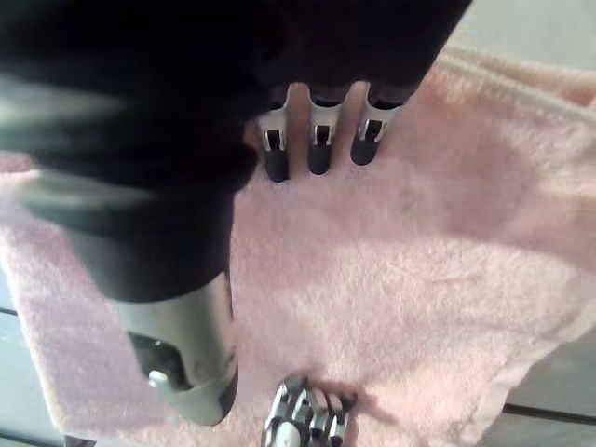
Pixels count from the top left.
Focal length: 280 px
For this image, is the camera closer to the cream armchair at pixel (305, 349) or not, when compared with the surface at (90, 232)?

not in frame

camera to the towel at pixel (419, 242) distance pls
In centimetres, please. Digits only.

17.3

